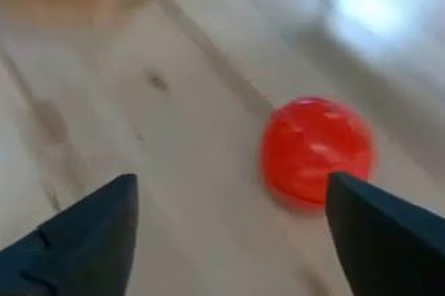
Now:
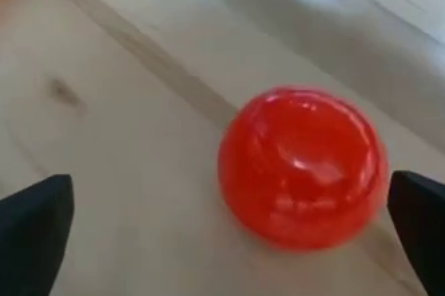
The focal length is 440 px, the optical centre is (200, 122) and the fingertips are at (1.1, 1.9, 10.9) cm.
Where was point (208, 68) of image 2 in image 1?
[262, 81]
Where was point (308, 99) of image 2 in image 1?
[328, 108]
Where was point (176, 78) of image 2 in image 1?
[237, 84]
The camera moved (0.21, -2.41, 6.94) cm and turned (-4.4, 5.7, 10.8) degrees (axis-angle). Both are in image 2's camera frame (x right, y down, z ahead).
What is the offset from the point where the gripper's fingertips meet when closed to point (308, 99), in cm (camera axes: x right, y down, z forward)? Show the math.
In image 1: (328, 108)
Lens distortion: small
With the camera's turn undone = (328, 108) rotated by (4.4, -5.7, -10.8) degrees = (275, 56)
Parallax in y = 56 - 99 = -43 px
Pixels from centre = 56 - 122 = -66 px
Depth = (focal length · move down - pixels from centre · move ahead) / parallax = (440 · (-2.41) - (-66) · 6.94) / (-43) = (-1060.4 - (-458.04)) / (-43) = -602.36 / (-43) = 14.0 cm
Right of the camera = (x - centre x) · depth / focal length = (308 - 200) · 14.0 / 440 = 3.4 cm
Down from the camera = (y - centre y) · depth / focal length = (99 - 122) · 14.0 / 440 = -0.7 cm
From the fingertips = (right, down, depth) - fingertips = (3.4, -0.7, 14.0) - (1.1, 1.9, 10.9) = (2.3, -2.6, 3.1) cm
Between the fingers? no
